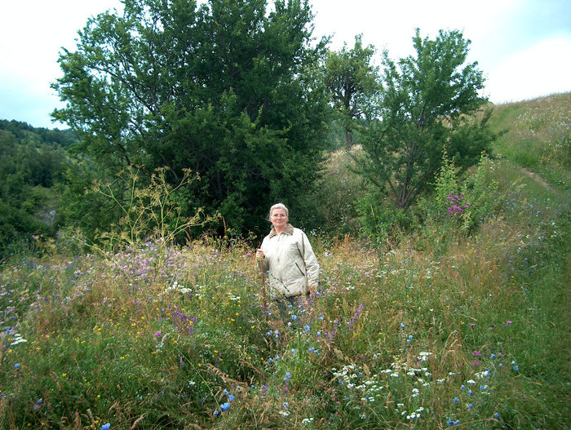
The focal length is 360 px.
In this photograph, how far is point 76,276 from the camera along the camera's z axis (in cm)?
568

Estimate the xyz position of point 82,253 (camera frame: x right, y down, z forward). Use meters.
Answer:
(-4.37, 0.83, 7.73)

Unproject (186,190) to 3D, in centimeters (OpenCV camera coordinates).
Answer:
(-315, -78, 1141)

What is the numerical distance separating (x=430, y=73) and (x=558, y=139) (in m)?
8.86

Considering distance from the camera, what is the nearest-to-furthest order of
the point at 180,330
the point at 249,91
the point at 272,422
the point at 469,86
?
1. the point at 272,422
2. the point at 180,330
3. the point at 469,86
4. the point at 249,91

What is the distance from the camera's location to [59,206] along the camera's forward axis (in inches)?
492

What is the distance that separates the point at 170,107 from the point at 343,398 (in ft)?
34.2

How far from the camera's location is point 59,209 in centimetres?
1223

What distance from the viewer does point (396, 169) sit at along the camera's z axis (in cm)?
1125

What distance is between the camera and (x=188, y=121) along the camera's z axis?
1108cm

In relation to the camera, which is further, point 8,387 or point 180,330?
point 180,330

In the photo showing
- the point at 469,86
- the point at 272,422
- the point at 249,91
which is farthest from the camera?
the point at 249,91

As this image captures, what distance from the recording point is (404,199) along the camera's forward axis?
37.8 feet

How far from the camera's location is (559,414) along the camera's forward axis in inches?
102

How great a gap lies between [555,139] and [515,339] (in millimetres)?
14846

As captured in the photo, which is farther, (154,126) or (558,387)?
(154,126)

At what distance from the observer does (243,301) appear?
4375mm

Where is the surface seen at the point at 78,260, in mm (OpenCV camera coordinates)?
(-4012, 886, 6957)

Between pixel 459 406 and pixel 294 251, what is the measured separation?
2340mm

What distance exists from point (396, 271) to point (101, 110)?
10617 mm

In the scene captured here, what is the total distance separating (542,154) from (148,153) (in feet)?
49.6

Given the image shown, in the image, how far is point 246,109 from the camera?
43.8ft

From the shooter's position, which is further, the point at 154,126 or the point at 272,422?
the point at 154,126
